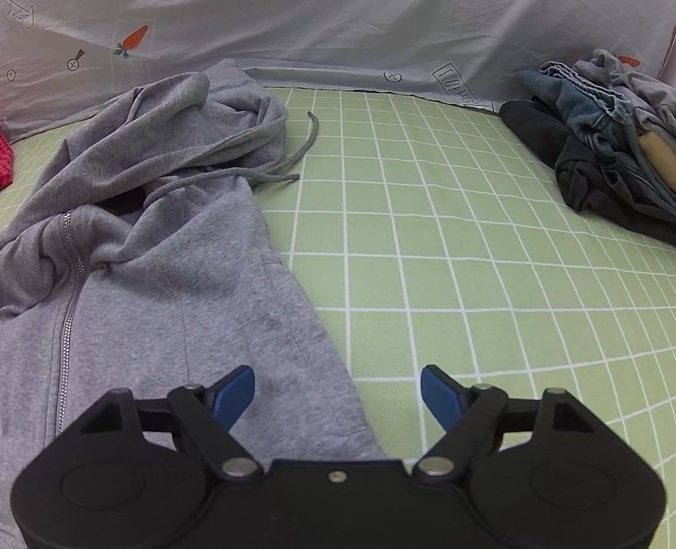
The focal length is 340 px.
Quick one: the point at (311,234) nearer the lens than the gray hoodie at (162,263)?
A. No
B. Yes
A
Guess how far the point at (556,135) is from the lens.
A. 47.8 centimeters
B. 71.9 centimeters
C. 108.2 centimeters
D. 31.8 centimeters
D
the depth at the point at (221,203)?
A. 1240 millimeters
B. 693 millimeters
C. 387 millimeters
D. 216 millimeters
D
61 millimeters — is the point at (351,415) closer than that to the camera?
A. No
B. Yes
A
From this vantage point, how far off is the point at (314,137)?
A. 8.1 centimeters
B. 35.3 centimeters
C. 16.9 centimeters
B
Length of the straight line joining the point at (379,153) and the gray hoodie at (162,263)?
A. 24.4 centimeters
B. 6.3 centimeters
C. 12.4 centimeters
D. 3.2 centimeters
A
